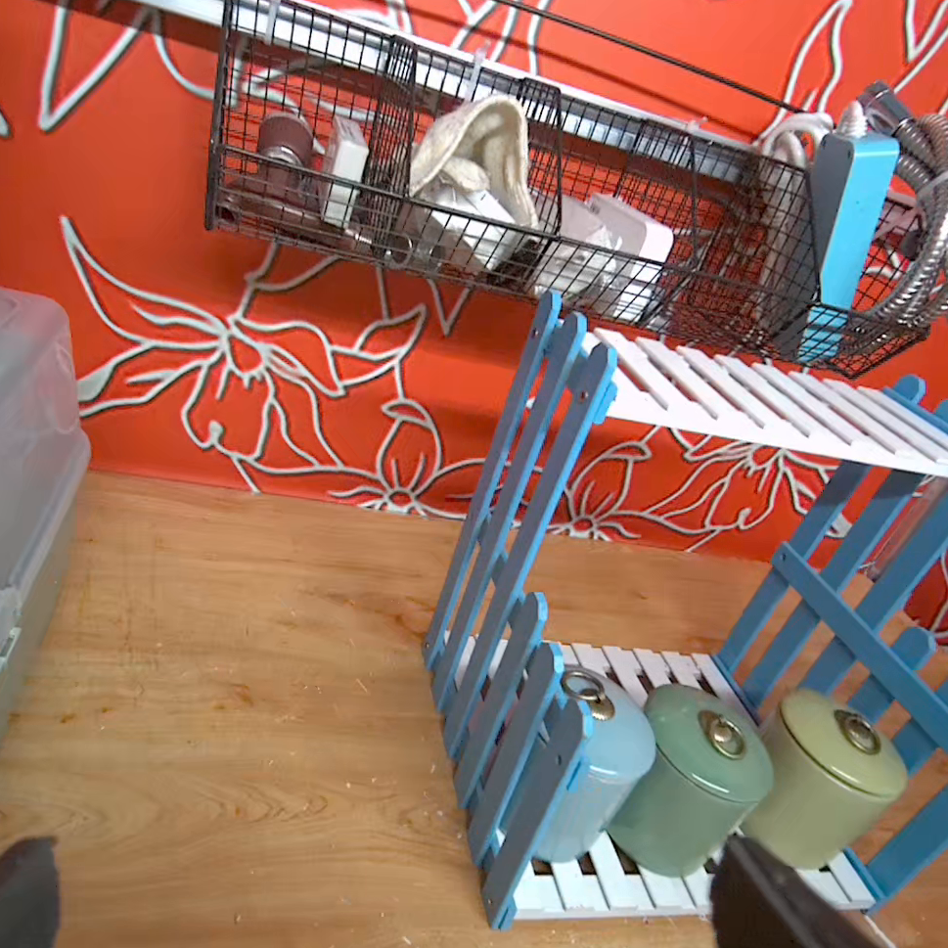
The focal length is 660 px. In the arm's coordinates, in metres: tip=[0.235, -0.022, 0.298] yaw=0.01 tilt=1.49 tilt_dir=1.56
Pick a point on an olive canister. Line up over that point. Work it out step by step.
Olive canister: pixel (702, 789)
Going straight down, the gripper lands: below the image
Gap right in the image ≈ 0.240 m
Gap up in the image ≈ 0.187 m
Image right, in the arm's axes = (cos(yaw), sin(yaw)) = (cos(0.01), sin(0.01)) = (1.000, 0.010)
Image up, in the arm's axes = (-sin(yaw), cos(yaw)) = (-0.010, 1.000)
Move = gap right · image right + gap up · image up = 0.240 · (1.000, 0.010) + 0.187 · (-0.010, 1.000) = (0.238, 0.189) m
Goal = tip + move = (0.235, -0.022) + (0.238, 0.189) = (0.473, 0.167) m
Distance to move = √(0.238² + 0.189²) = 0.304 m
Already lined up (within 0.02 m)? 0.304 ≥ 0.02, so no
